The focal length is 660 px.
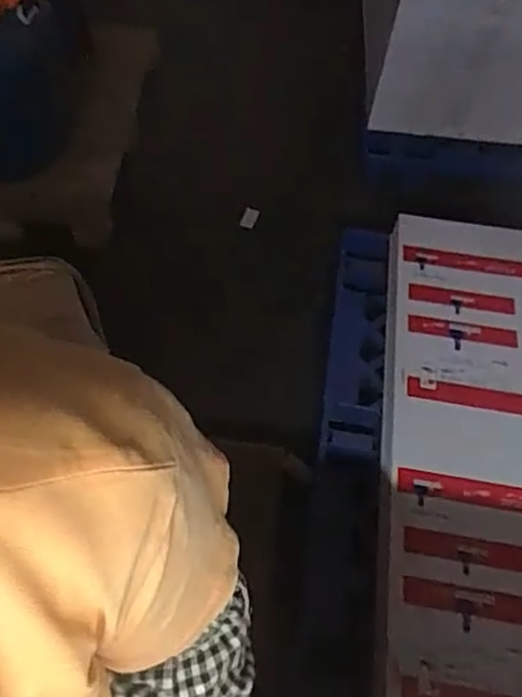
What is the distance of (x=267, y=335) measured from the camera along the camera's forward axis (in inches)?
67.44

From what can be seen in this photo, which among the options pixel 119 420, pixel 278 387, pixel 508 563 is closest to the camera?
pixel 119 420

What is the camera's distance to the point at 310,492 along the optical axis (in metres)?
1.377

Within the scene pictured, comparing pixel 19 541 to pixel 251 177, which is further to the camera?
pixel 251 177

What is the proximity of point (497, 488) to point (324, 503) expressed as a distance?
0.330 meters

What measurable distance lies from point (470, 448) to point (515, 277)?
43.4 centimetres

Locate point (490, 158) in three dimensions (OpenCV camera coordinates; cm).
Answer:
(63.8, -52.9, 182.5)

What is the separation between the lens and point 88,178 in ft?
5.338

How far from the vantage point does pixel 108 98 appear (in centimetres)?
159.8

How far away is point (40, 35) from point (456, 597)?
4.515 ft

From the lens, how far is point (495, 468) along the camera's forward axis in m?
1.323

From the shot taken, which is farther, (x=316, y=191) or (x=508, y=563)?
(x=316, y=191)

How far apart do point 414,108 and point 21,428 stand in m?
1.719

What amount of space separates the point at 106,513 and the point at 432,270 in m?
1.399

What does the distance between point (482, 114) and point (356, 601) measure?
4.067 ft

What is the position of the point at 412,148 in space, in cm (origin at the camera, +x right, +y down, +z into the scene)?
(42.5, -56.3, 183.4)

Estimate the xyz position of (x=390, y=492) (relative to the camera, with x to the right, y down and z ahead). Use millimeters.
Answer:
(247, 273, 1301)

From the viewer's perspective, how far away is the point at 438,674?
116.3 centimetres

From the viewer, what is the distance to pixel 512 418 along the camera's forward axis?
1372 millimetres

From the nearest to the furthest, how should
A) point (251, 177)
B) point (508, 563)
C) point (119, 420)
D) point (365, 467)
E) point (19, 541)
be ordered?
point (19, 541), point (119, 420), point (508, 563), point (365, 467), point (251, 177)

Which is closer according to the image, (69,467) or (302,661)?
(69,467)

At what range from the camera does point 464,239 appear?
1554 mm

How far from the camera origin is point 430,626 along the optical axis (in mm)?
1190
